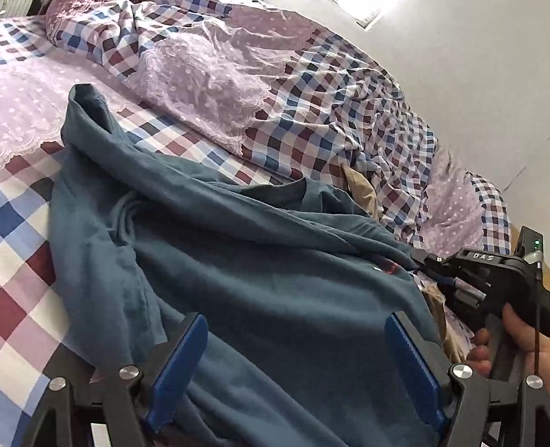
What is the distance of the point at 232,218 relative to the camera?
0.704 feet

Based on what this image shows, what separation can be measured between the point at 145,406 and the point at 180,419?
5.8cm

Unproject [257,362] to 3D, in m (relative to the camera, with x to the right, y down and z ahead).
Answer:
(-0.013, 0.093, 0.169)

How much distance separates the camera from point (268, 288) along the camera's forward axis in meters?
0.204

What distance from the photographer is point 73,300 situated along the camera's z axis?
0.114m

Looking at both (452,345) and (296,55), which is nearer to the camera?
(452,345)

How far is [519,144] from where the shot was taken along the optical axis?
1.017 meters

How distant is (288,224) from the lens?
230mm

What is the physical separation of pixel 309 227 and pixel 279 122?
0.964 ft

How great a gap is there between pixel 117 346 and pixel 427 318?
24.5 cm

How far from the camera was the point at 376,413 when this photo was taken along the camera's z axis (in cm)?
17.0

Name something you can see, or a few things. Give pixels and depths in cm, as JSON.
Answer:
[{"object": "teal shirt", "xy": [254, 282], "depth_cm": 20.4}, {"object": "rumpled checked quilt", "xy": [308, 112], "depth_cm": 52.0}]

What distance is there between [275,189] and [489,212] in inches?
28.81

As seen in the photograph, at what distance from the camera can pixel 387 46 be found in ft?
2.981

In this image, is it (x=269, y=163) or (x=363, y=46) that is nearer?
(x=269, y=163)

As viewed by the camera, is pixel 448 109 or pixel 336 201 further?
pixel 448 109

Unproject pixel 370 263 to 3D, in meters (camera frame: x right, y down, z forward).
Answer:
(0.091, 0.038, 0.252)

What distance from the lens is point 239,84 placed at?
452 mm
